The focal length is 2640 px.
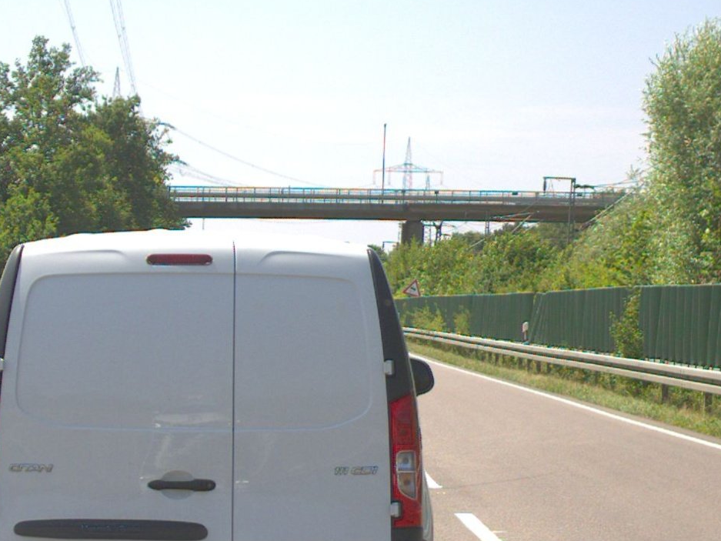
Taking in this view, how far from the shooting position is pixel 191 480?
911cm

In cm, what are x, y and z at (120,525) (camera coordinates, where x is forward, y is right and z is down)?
(909, -83, 87)

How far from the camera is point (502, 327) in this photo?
75497 millimetres

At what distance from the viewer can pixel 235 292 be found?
9.20m

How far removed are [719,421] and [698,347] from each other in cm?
707

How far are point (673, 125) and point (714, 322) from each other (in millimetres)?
14515

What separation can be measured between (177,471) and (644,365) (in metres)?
36.2

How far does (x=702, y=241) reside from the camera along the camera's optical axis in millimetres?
51620

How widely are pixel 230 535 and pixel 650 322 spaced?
3596 cm

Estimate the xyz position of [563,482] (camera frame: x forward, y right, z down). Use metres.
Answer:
(22.55, 1.73, 1.80)

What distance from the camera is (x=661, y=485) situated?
2288 cm

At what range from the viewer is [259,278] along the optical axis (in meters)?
9.21

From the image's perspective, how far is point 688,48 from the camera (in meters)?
53.3

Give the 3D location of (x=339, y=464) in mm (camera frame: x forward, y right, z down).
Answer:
(9134, -72, 667)

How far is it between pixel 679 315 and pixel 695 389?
1600 millimetres

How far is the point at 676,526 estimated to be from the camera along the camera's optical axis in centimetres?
1847

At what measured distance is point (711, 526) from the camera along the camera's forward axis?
1852 cm
